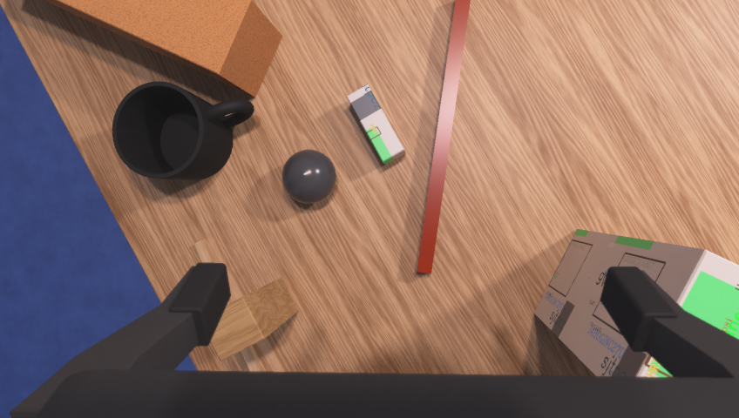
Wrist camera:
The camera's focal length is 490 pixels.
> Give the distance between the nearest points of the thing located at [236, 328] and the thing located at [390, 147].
12.9 centimetres.
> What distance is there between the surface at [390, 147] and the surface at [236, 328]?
17.1 centimetres.
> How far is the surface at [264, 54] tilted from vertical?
0 degrees.
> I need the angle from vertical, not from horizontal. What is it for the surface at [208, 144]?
1 degree.
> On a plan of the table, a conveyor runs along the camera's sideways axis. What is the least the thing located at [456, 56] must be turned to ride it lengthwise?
82 degrees.
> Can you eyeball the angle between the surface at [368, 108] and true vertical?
90 degrees.
